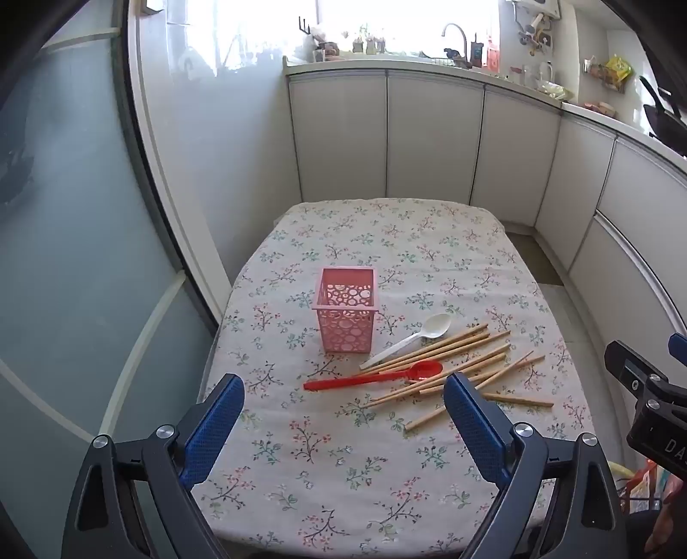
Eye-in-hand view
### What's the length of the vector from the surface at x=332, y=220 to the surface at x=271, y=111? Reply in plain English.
The surface at x=271, y=111 lies at a distance from the surface at x=332, y=220 of about 53.3 cm.

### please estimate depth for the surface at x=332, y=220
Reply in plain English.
The surface at x=332, y=220 lies at roughly 64.3 cm from the camera.

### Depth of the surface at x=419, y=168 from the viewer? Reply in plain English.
From the lens, the surface at x=419, y=168 is about 101.9 cm away.

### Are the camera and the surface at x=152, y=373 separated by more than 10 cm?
yes

